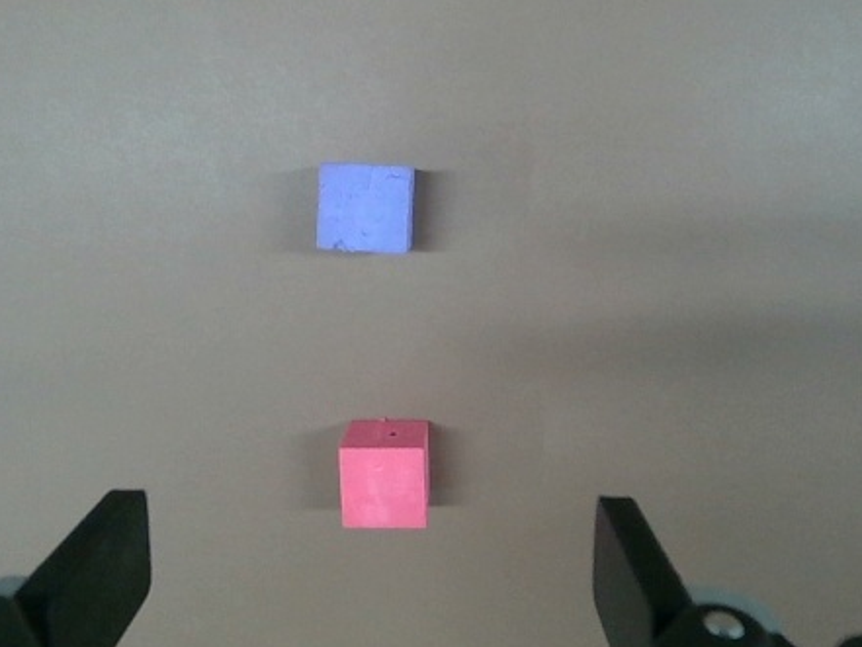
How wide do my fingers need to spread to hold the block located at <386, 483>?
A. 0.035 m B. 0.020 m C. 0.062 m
C
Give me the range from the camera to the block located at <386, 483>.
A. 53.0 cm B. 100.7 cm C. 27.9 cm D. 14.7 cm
A
